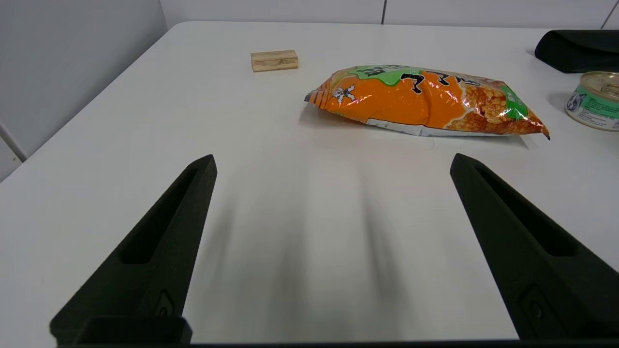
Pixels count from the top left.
[request] Estimate the distance between the camera and the point at <111, 124>. I need it in m. Roughly is fine.
[reply] 0.32m.
[request] Estimate the distance between the camera and the cookie at <425, 102>. I need it in m. Roughly is fine.
[reply] 0.29m.
[request] Estimate the distance between the camera and the point at <264, 172>. I need it in m. Roughly is fine.
[reply] 0.27m.
[request] Estimate the distance between the camera and the point at <452, 251>. I need it in m. Roughly is fine.
[reply] 0.21m.
[request] Estimate the distance between the camera and the point at <499, 28>. I need it in m. Roughly is fine.
[reply] 0.56m.
[request] Estimate the distance between the camera and the point at <576, 130>. I need it in m. Roughly is fine.
[reply] 0.32m.
[request] Measure how far the cookie at <425, 102> and the point at <274, 108> are from each other. I need it in m. Roughly is fine.
[reply] It comes to 0.16m.
[request] In terms of distance from the camera, by what margin does the point at <274, 108> exceed the point at <464, 164> (m)? Roughly is fine.
[reply] That's about 0.23m.
